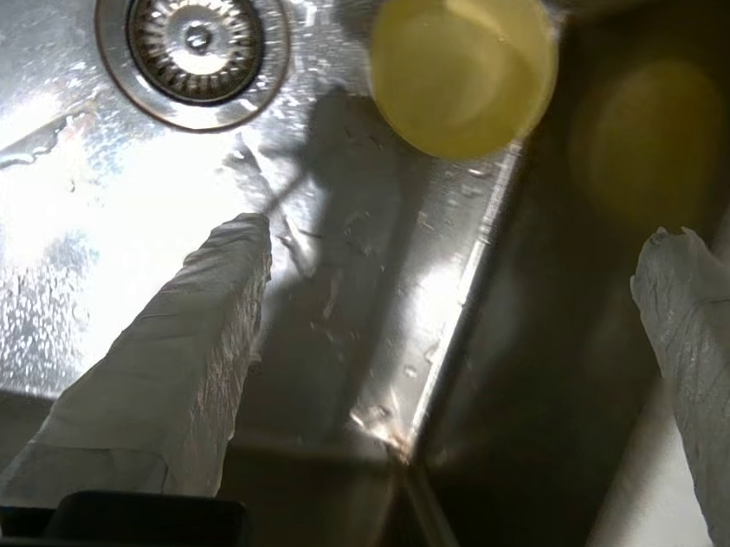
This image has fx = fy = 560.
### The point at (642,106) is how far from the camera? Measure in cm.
29.3

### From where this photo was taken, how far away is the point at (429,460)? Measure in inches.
17.5

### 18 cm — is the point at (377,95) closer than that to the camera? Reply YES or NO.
NO

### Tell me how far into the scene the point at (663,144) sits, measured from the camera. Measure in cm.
27.4

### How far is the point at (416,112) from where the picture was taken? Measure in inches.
14.8

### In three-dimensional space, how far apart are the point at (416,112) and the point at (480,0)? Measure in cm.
8.3

